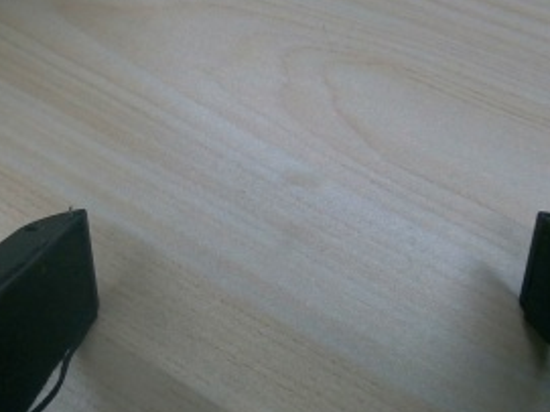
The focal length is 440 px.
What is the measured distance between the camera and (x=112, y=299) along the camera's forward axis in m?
0.123

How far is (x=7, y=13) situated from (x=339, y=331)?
0.178m

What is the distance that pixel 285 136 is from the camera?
0.146 meters

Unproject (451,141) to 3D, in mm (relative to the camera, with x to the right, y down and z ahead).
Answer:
(58, -21, 144)

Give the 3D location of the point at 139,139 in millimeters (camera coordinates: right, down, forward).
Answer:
(-45, -22, 146)

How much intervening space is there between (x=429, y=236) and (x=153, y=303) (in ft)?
0.266

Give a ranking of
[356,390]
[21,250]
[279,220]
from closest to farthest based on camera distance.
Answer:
[21,250] < [356,390] < [279,220]

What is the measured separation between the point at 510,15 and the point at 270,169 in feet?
0.377

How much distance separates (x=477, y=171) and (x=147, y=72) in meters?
0.118

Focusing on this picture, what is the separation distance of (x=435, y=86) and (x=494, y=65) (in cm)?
2.4

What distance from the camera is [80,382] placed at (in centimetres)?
10.7

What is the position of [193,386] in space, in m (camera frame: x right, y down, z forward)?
(-0.021, 0.046, 0.113)

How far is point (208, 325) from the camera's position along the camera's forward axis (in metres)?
0.119

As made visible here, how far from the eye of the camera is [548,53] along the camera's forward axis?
0.526ft

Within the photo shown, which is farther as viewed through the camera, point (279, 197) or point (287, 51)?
point (287, 51)

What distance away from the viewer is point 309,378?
11.3 cm

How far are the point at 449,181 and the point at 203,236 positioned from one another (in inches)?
3.04

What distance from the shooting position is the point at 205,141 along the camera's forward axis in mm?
145

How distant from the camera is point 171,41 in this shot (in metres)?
0.166

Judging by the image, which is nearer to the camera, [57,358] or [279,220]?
[57,358]

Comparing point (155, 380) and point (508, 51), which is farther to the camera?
point (508, 51)

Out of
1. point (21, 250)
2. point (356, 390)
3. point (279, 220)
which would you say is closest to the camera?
point (21, 250)

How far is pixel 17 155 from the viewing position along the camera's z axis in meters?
0.144
